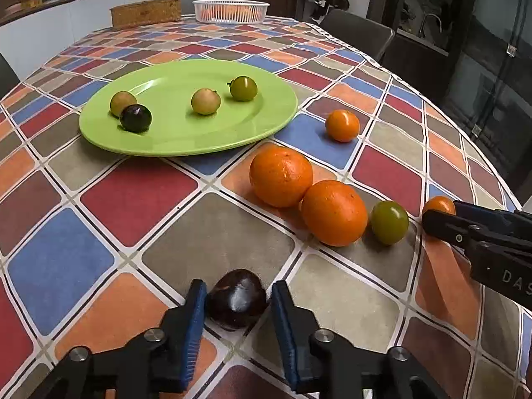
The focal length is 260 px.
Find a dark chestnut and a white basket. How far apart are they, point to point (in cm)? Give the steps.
Dark chestnut: pixel (235, 303), depth ≈ 10.8 cm
White basket: pixel (207, 10), depth ≈ 61.0 cm
Difference in the image plane ≈ 71.5 cm
Depth difference = 61.0 - 10.8 = 50.2 cm
Distance = √(difference in the image plane² + depth difference²) = √(71.5² + 50.2²) = 87.4 cm
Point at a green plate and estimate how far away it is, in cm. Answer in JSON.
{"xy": [165, 87], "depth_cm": 26.6}
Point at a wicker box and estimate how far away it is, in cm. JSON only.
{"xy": [149, 12], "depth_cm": 63.4}
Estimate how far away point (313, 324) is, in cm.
8.8
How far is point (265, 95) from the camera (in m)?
0.247
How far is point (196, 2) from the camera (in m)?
0.597
